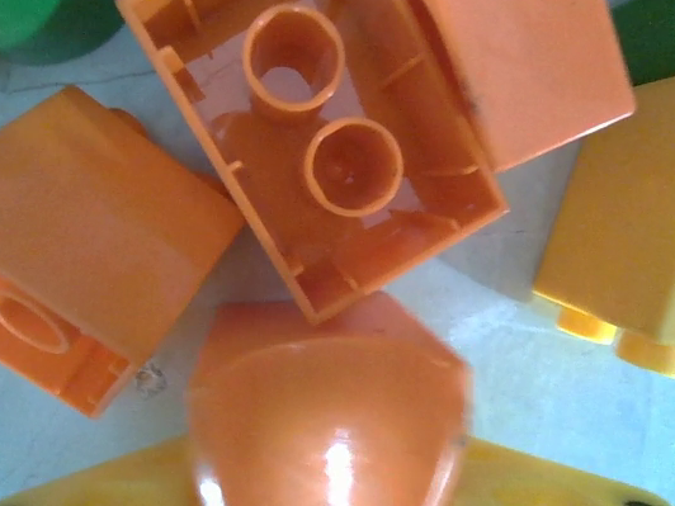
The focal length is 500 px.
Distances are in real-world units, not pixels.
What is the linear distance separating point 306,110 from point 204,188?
18 millimetres

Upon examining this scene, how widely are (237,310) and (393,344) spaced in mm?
33

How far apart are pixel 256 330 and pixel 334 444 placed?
20 mm

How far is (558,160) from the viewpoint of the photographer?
0.094m

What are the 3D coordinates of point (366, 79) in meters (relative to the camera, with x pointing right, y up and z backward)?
(0.004, 0.028, -0.080)

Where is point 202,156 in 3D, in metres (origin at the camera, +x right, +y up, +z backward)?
(-0.023, 0.016, -0.085)

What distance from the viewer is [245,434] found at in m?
0.059

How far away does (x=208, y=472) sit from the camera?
0.062m

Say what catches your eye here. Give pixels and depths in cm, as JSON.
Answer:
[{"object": "yellow lego", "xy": [654, 253], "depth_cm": 7.2}, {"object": "red-orange lego", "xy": [330, 443], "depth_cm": 5.9}]

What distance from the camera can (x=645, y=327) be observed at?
2.76 inches

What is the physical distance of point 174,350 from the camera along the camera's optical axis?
88mm

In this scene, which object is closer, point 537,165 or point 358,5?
point 358,5

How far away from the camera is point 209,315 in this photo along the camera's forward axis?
0.290 feet

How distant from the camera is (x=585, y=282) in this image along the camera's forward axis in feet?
0.274

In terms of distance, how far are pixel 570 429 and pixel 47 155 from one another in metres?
0.106

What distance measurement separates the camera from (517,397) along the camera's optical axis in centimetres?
10.0

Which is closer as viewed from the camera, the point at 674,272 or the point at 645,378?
the point at 674,272
